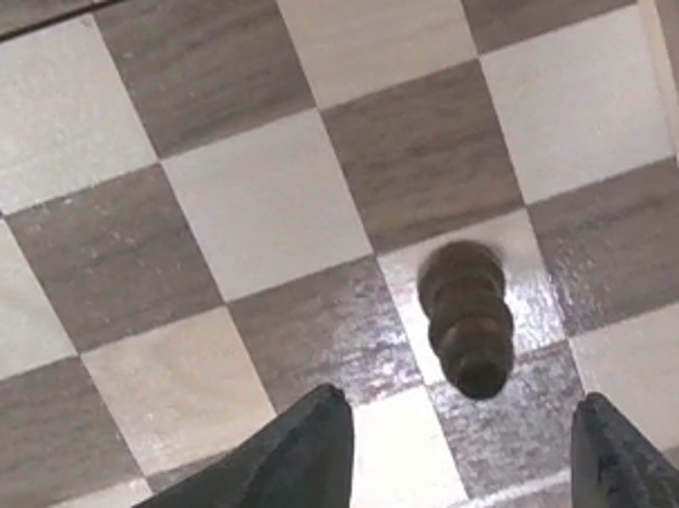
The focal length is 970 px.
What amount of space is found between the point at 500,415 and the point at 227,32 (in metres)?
0.09

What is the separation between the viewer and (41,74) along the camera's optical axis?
0.18 m

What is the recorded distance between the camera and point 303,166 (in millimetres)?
185

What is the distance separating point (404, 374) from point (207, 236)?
4.8 cm

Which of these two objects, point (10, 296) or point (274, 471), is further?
point (10, 296)

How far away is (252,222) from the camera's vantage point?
18.9 cm

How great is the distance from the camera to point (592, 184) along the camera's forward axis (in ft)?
0.60

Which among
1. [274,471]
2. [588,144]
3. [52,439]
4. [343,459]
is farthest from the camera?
[52,439]

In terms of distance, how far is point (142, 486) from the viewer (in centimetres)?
20.8

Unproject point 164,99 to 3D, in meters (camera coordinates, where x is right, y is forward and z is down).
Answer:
(-0.030, 0.182, -0.028)

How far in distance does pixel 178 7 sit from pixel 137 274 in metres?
0.05

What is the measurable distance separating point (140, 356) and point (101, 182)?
35 millimetres

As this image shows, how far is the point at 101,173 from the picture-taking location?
0.19 m

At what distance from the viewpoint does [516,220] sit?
18.6 cm

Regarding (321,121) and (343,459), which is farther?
(321,121)

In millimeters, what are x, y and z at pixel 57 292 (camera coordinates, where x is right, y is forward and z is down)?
(-52, 195, 7)

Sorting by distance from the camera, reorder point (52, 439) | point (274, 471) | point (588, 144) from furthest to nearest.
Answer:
point (52, 439), point (588, 144), point (274, 471)

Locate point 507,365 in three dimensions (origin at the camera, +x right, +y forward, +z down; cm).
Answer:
(2.8, 15.5, 1.8)

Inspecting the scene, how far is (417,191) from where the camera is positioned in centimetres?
18.5

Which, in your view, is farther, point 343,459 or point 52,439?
point 52,439

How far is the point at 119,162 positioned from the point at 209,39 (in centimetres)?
2.8

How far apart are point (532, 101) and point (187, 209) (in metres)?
0.07

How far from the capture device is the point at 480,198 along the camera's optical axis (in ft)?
0.61
